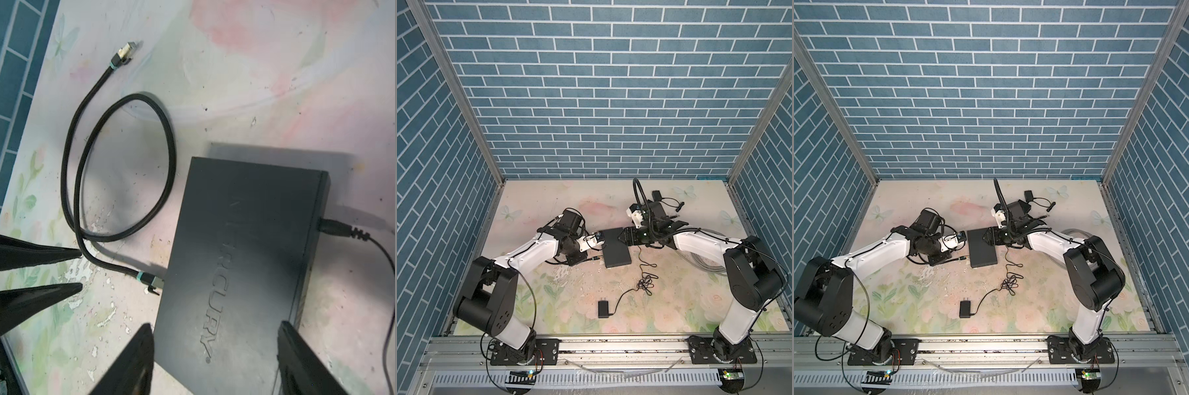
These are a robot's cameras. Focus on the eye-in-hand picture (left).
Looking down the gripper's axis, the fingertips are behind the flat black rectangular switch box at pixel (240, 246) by 6.3 centimeters.
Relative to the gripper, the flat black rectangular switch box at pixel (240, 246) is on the right.
